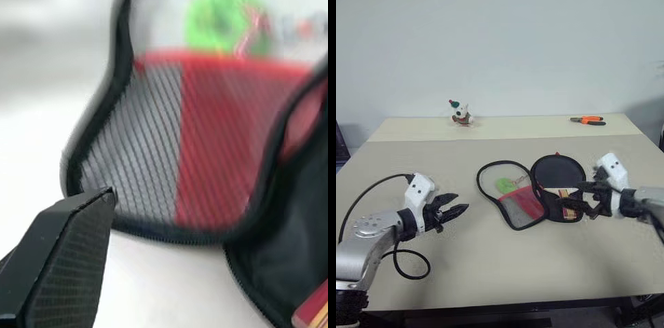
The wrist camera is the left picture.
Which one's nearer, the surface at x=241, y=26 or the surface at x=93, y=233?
surface at x=93, y=233
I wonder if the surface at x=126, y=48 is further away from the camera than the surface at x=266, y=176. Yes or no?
yes
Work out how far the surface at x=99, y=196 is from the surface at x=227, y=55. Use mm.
172
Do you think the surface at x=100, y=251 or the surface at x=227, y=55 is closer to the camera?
surface at x=100, y=251
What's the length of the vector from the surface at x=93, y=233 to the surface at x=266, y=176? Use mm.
132
